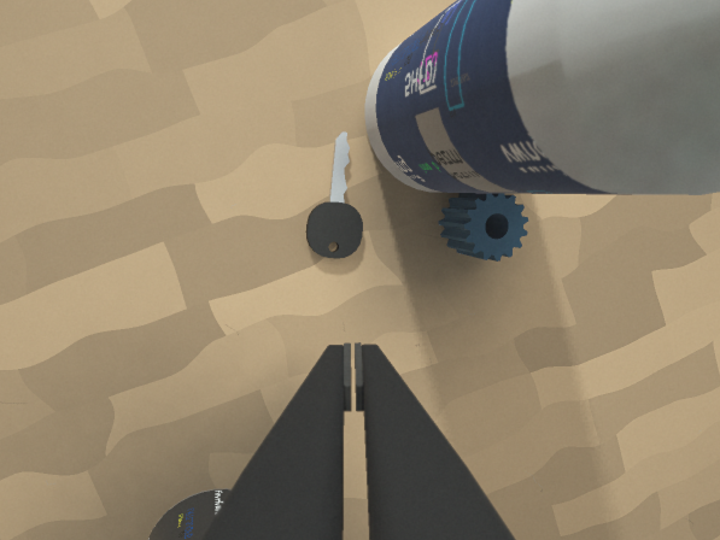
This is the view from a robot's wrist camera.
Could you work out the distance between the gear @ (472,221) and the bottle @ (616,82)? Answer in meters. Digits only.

0.113

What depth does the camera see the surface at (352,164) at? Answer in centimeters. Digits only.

21.4

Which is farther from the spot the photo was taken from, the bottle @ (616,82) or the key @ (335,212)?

key

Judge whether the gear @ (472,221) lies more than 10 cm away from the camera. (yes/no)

yes

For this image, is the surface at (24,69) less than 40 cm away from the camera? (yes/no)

yes

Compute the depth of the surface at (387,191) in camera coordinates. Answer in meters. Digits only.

0.219

